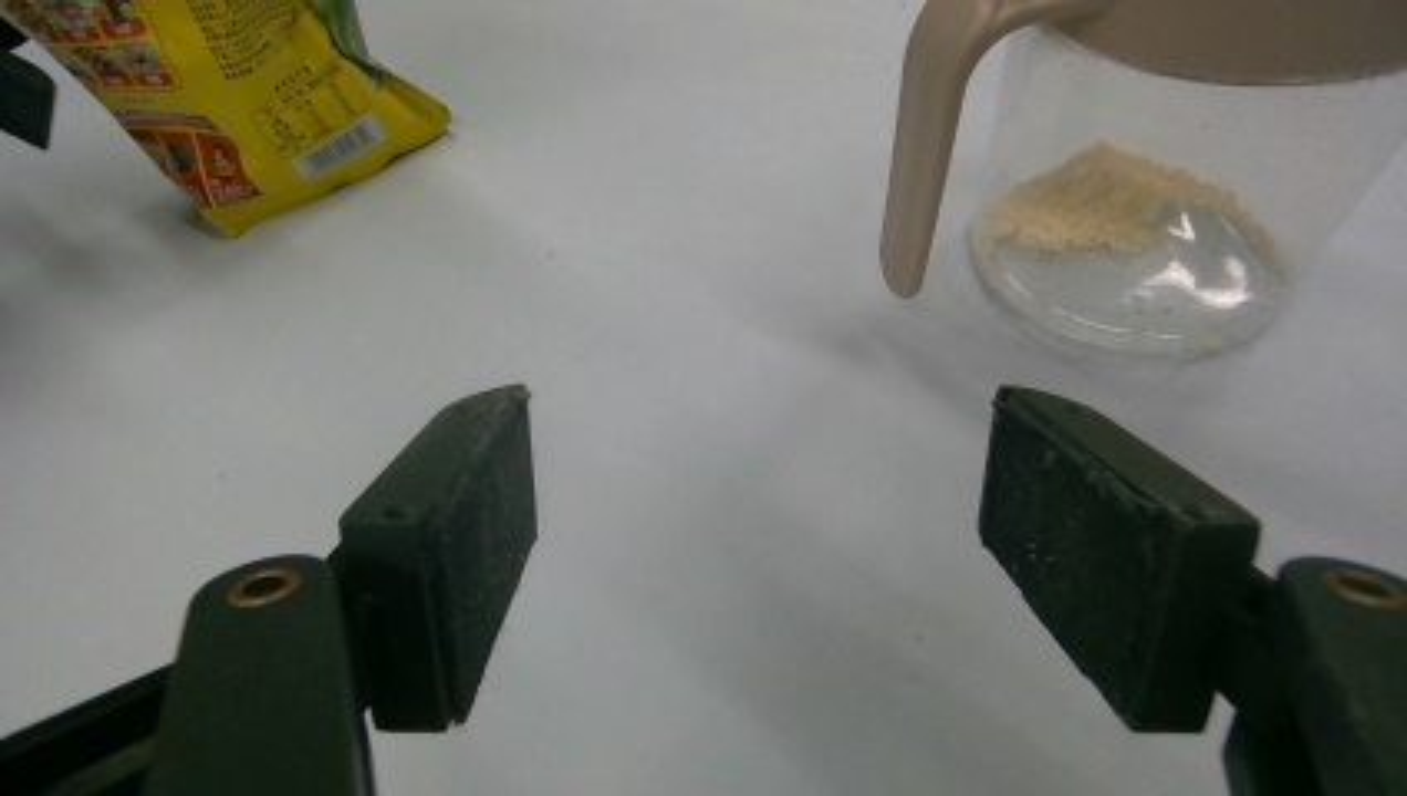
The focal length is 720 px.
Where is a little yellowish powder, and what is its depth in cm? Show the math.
Pixel: (1093, 207)
Opposite edges: (1002, 201), (1231, 196)
Size in the image = sqrt((1231 - 1002)**2 + (201 - 196)**2) = 229 px
Real size ~ 4.8 cm
Depth = focal length * real size / size in the image = 720 * 4.8 / 229 = 15.1 cm
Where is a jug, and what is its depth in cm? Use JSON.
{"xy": [1199, 131], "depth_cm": 13.5}
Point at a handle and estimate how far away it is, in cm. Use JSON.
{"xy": [930, 101], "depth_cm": 13.4}
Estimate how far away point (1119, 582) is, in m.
0.073
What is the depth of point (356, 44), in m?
0.260
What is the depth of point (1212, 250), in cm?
15.5
